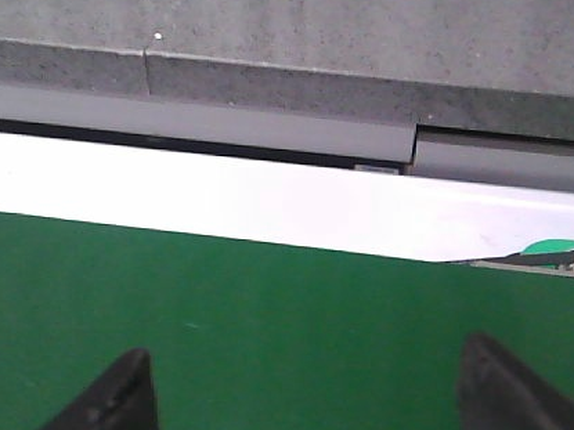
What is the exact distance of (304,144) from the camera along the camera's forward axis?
57.7 cm

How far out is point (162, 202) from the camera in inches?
21.47

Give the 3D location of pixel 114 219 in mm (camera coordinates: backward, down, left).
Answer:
(-530, 3, 134)

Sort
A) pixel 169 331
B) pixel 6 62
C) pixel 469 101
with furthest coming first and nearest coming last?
pixel 6 62, pixel 469 101, pixel 169 331

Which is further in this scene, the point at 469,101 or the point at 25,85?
the point at 25,85

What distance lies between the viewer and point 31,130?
611 mm

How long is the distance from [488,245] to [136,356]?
1.436 feet

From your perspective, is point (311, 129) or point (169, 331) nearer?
point (169, 331)

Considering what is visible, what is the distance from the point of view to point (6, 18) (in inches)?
22.20

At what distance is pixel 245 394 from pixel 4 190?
323 millimetres

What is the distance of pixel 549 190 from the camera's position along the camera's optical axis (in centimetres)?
56.3

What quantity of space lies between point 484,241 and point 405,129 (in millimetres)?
113

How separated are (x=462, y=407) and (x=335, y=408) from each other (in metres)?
0.222

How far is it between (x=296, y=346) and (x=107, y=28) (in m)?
0.335

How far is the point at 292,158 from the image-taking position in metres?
0.591

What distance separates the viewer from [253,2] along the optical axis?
0.598 meters

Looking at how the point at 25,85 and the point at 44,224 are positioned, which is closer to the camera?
the point at 44,224

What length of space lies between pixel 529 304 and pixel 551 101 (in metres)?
0.190

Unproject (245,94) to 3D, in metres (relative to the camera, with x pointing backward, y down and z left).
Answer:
(-0.535, -0.095, 0.033)

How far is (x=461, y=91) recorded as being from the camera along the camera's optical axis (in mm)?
502

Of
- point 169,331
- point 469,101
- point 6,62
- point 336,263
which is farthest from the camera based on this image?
point 6,62

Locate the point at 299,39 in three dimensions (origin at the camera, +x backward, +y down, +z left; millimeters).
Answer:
(-549, -143, -10)

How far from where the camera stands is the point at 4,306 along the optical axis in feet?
1.230
